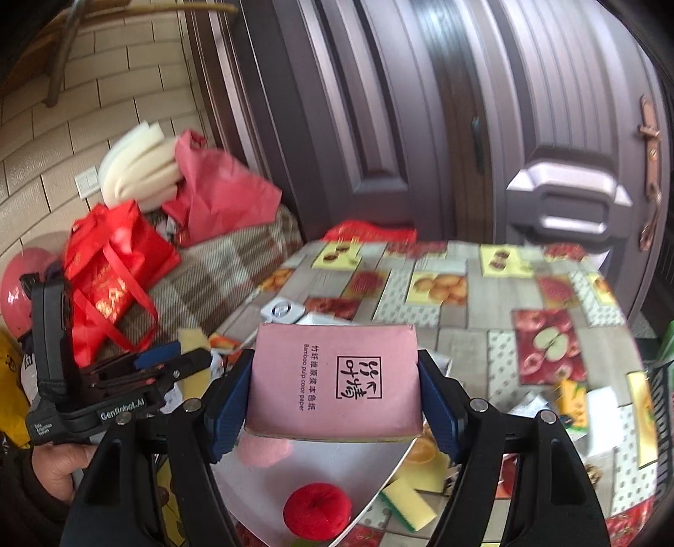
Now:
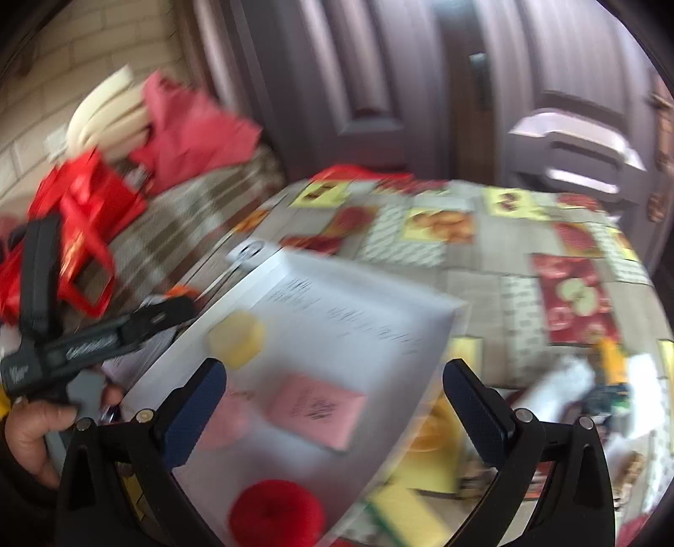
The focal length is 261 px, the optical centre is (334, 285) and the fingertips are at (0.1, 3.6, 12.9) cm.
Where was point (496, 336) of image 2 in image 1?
[477, 381]
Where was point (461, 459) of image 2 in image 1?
[446, 468]
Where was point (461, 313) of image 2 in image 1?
[450, 365]
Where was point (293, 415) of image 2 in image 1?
[326, 436]
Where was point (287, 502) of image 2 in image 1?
[326, 497]
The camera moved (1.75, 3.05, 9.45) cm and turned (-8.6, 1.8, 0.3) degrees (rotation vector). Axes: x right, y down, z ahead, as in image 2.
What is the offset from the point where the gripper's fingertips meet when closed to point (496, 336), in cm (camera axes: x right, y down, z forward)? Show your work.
Same point in image 1: (477, 381)
Lens distortion: too large to triangulate
Estimated depth ≈ 23.4 cm
Right of the camera ≈ 17.2 cm
Down from the camera ≈ 5.5 cm
Offset = (right, down, depth) − fingertips = (17.2, 5.5, 23.4) − (0.1, 3.6, 12.9) = (17.1, 1.9, 10.5) cm
Is that point where the fingertips would close? no
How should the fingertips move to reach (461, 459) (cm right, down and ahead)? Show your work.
Same point in image 1: (446, 468)
Lens distortion: too large to triangulate
Estimated depth ≈ 15.7 cm
Right of the camera ≈ 10.3 cm
Down from the camera ≈ 14.1 cm
Offset = (right, down, depth) − fingertips = (10.3, 14.1, 15.7) − (0.1, 3.6, 12.9) = (10.2, 10.5, 2.8) cm
Is that point where the fingertips would close? no
